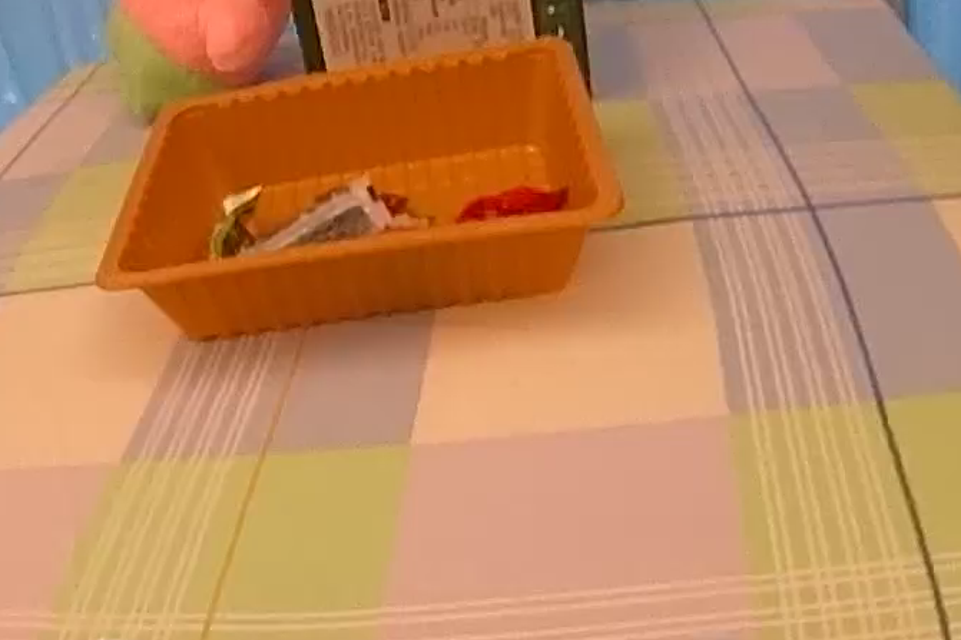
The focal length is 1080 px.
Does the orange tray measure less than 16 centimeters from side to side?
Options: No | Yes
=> No
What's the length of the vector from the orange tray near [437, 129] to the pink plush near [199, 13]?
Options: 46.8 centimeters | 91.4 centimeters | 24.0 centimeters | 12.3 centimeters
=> 24.0 centimeters
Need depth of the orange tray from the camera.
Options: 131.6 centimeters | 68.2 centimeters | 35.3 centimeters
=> 68.2 centimeters
